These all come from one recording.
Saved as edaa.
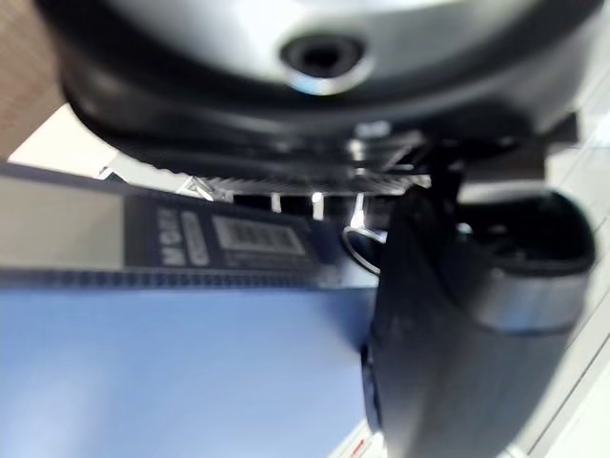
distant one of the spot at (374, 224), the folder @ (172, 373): spot at (374, 224)
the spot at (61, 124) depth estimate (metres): 0.30
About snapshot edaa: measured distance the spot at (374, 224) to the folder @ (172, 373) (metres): 0.07
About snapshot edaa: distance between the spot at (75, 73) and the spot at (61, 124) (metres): 0.36
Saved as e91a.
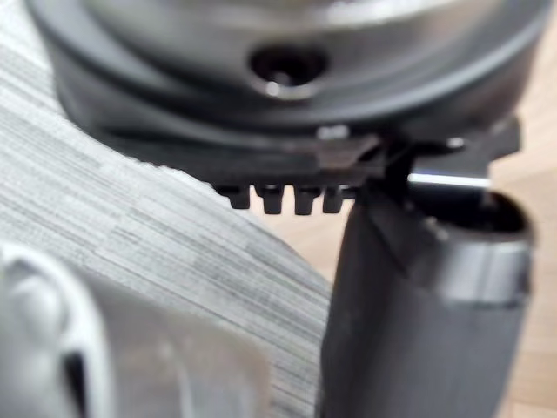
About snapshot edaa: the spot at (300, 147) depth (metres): 0.05
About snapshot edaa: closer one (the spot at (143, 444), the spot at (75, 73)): spot at (75, 73)
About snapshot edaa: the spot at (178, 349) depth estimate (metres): 0.06
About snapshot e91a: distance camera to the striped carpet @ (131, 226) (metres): 0.51
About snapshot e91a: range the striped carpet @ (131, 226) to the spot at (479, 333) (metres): 0.58
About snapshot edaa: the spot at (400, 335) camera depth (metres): 0.06
